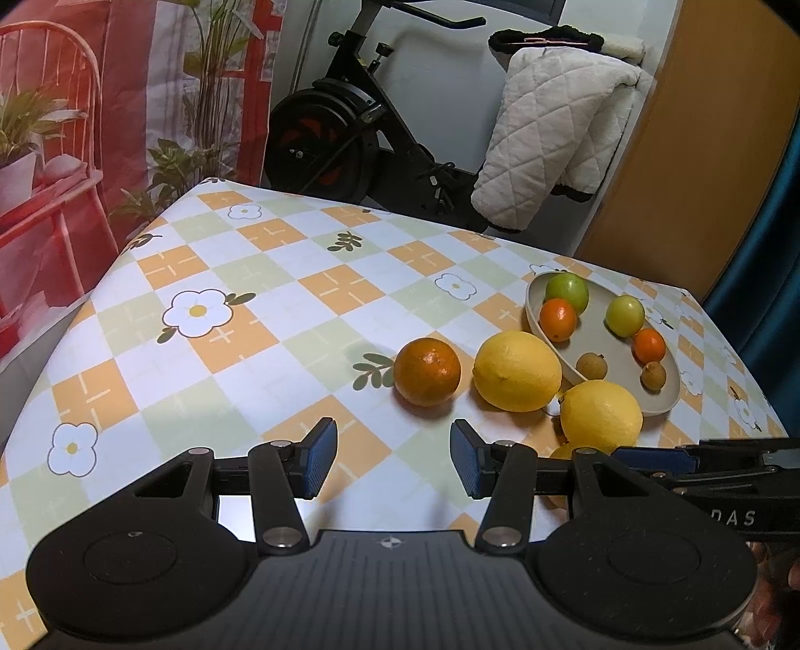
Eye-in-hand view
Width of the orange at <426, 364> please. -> About 4.2 centimetres.
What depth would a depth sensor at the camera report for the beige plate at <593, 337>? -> About 35.1 centimetres.
